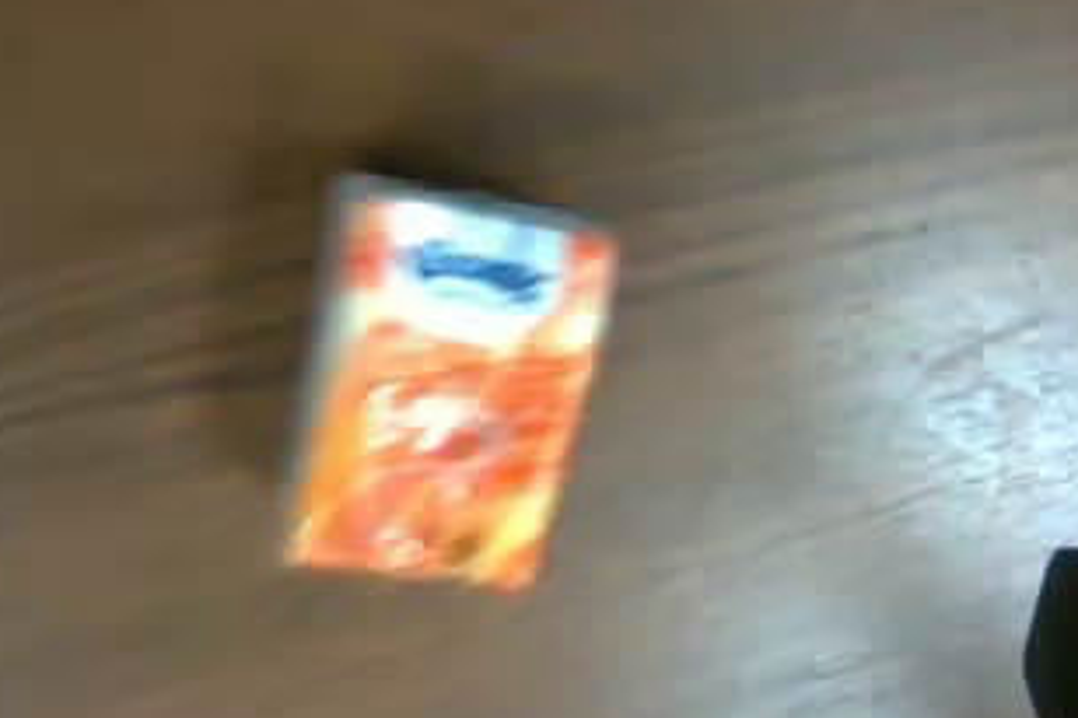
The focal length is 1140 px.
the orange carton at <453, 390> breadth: 0.05 metres.
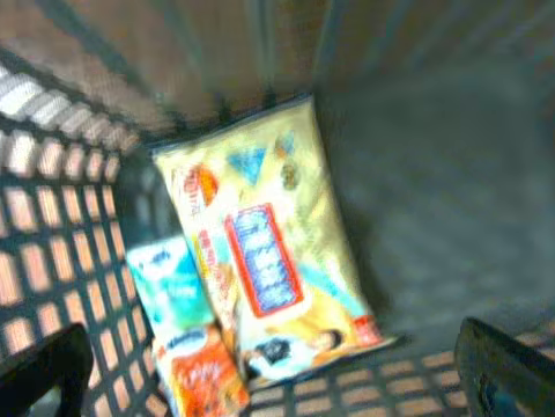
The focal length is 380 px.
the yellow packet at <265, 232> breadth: 0.11 metres.
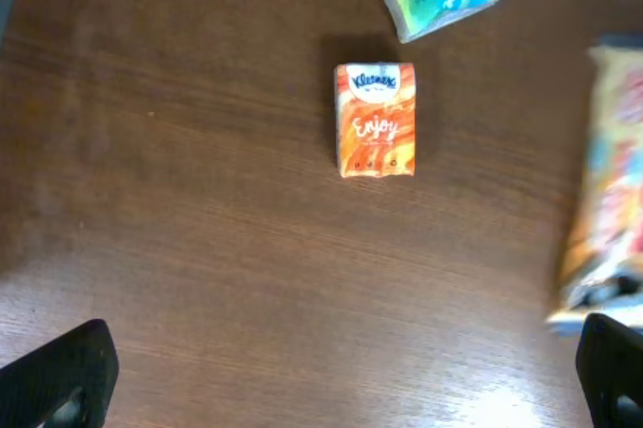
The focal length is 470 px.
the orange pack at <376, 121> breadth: 0.05 metres.
